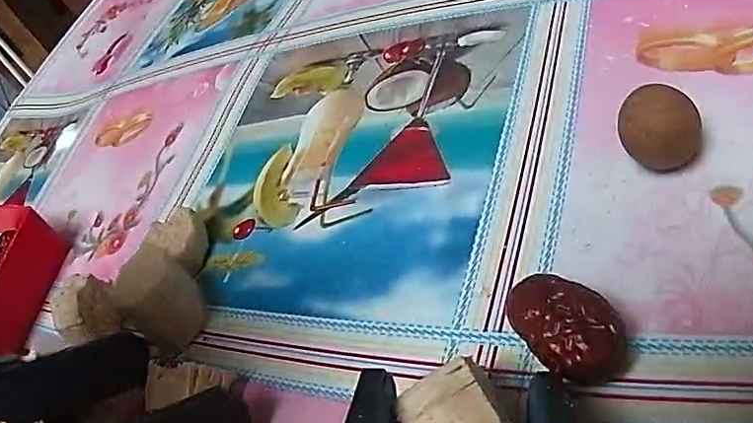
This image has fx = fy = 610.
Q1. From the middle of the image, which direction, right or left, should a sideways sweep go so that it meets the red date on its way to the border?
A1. right

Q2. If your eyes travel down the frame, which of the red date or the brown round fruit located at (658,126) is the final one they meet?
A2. the red date

